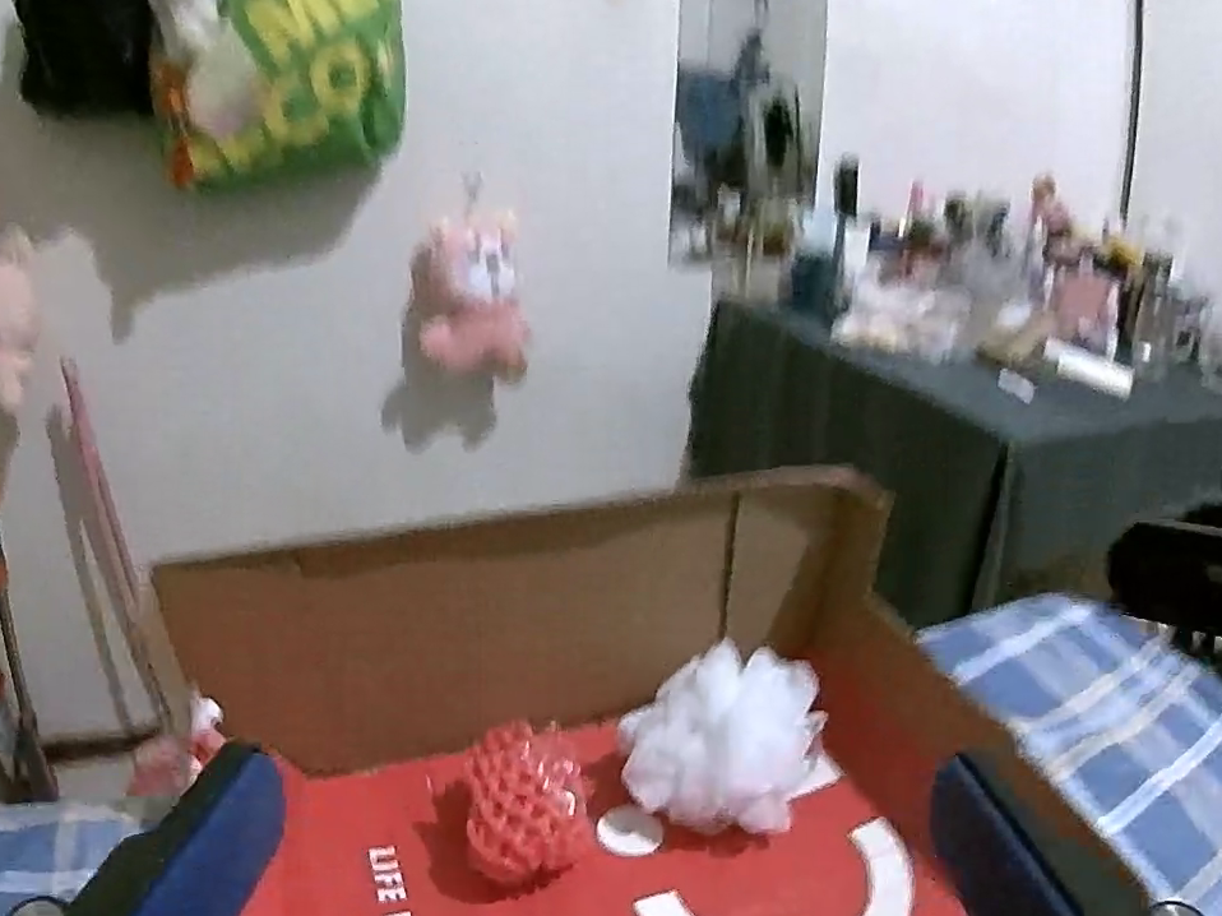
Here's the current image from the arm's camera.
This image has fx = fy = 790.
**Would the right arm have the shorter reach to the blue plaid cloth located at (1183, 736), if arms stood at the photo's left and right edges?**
yes

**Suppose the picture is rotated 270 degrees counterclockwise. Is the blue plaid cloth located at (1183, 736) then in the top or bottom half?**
bottom

